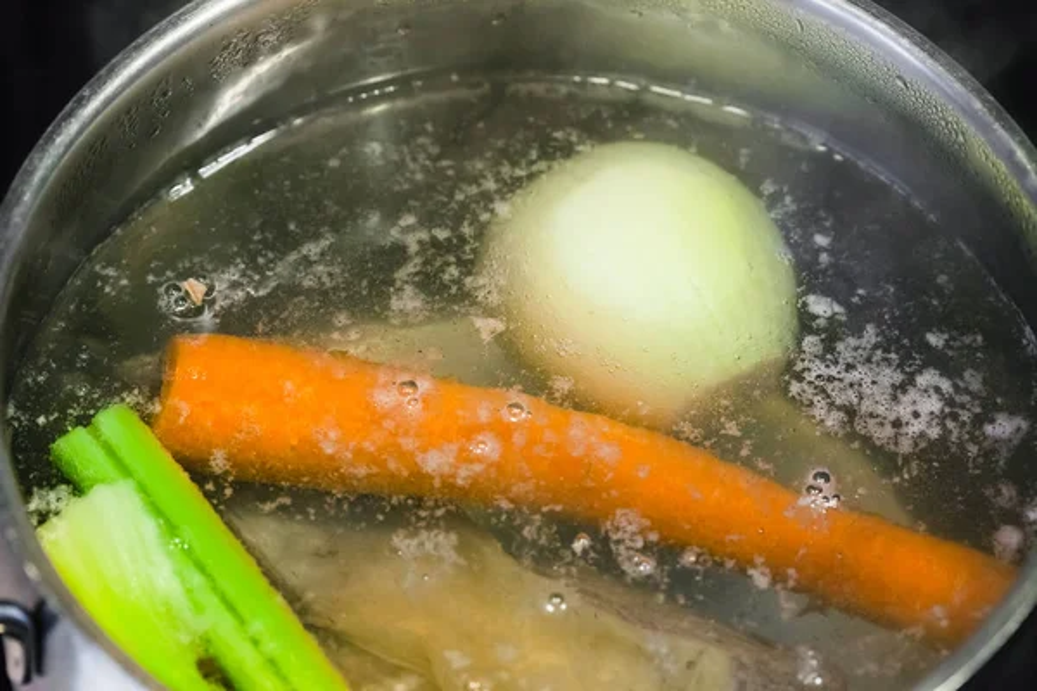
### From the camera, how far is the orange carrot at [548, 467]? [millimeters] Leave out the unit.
371

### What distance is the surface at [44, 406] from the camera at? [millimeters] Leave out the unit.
374

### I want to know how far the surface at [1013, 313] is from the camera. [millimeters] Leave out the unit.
408

